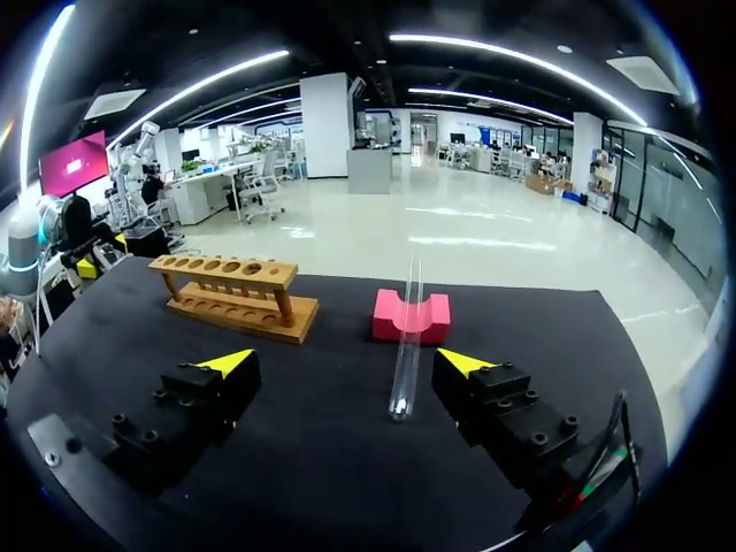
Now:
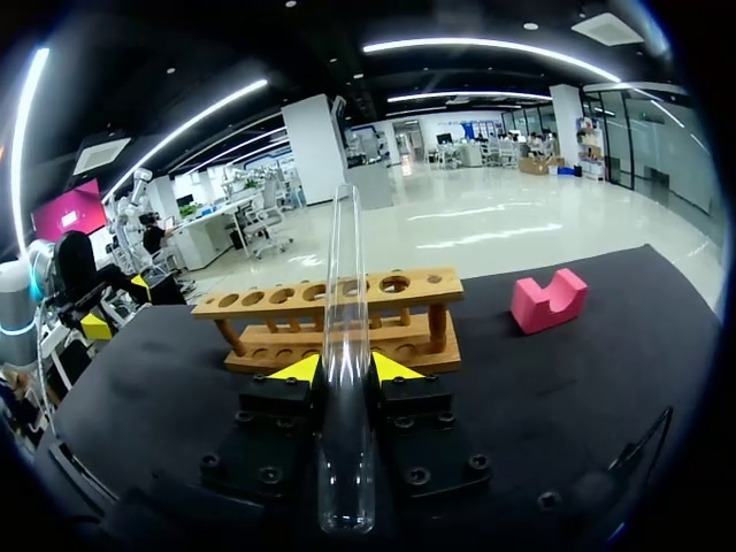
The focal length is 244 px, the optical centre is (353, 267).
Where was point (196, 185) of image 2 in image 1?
[204, 141]
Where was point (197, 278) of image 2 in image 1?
[187, 234]
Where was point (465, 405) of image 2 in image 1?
[288, 371]
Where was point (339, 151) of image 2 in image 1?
[349, 131]
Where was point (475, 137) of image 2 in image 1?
[489, 143]
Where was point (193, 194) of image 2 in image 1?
[200, 150]
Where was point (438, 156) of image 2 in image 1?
[448, 154]
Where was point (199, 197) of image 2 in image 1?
[205, 153]
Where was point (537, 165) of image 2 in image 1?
[544, 183]
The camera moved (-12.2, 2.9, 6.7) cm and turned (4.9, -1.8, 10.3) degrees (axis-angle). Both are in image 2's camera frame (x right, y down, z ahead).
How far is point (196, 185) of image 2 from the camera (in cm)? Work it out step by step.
In image 1: (204, 141)
Lens distortion: too large to triangulate
Depth by eye ≈ 522.1 cm
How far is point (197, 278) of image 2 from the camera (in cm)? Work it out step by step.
In image 1: (187, 234)
Lens distortion: too large to triangulate
Depth by eye ≈ 283.6 cm
